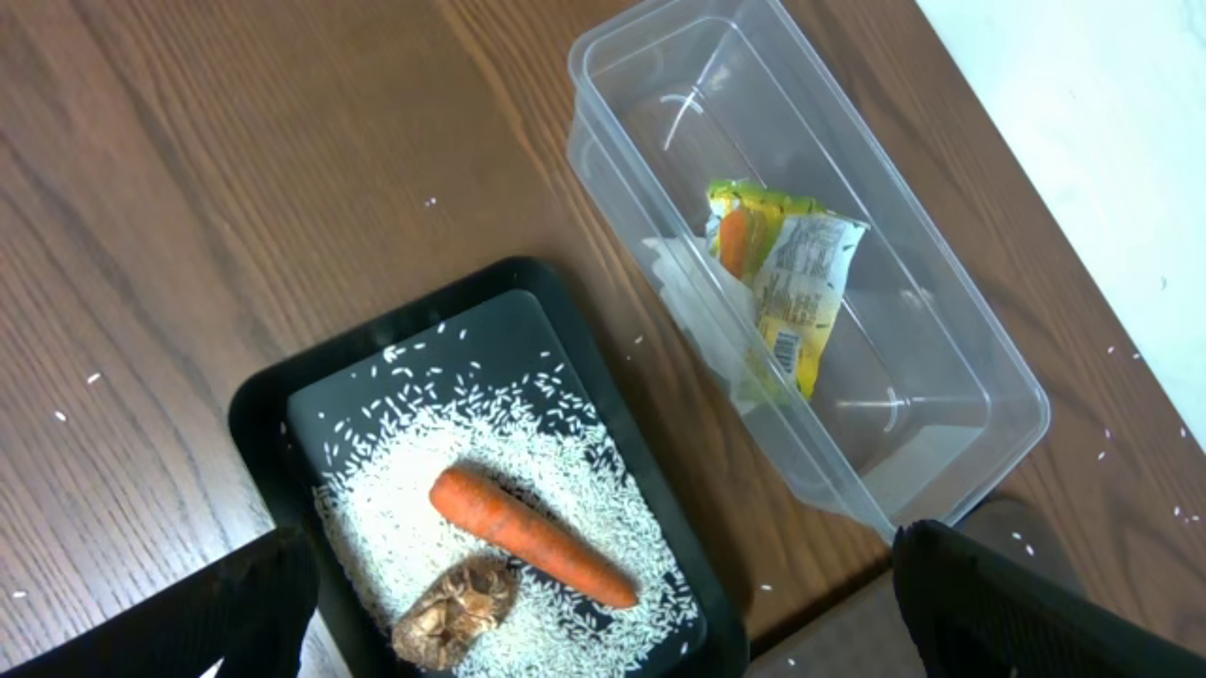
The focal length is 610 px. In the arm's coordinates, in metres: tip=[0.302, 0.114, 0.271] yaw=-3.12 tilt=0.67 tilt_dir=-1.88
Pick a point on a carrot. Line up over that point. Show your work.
Carrot: at (472, 500)
Spot straight below the gripper: (489, 473)
Error right in the picture ≈ -0.010 m
Error up in the picture ≈ -0.013 m
Picture right, in the arm's axes = (cos(yaw), sin(yaw)) = (cos(-3.12), sin(-3.12)) = (-1.000, -0.022)
Picture up, in the arm's axes = (-sin(yaw), cos(yaw)) = (0.022, -1.000)
Move = error right * picture right + error up * picture up = -0.010 * (-1.000, -0.022) + (-0.013) * (0.022, -1.000) = (0.010, 0.013) m
Goal = tip + move = (0.302, 0.114) + (0.010, 0.013) = (0.312, 0.127) m
Distance to move = sqrt(0.010^2 + 0.013^2) = 0.016 m
Lined up to begin with (within 0.02 m)? 0.016 < 0.02, so yes
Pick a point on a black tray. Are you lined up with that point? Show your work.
Black tray: at (291, 388)
Spot straight below the gripper: (489, 473)
Error right in the picture ≈ -0.111 m
Error up in the picture ≈ 0.046 m
Picture right, in the arm's axes = (cos(yaw), sin(yaw)) = (cos(-3.12), sin(-3.12)) = (-1.000, -0.022)
Picture up, in the arm's axes = (-sin(yaw), cos(yaw)) = (0.022, -1.000)
Move = error right * picture right + error up * picture up = -0.111 * (-1.000, -0.022) + 0.046 * (0.022, -1.000) = (0.112, -0.044) m
Goal = tip + move = (0.302, 0.114) + (0.112, -0.044) = (0.414, 0.070) m
Distance to move = sqrt(0.112^2 + (-0.044)^2) = 0.120 m
Lined up (within 0.02 m)? 0.120 >= 0.02, so no
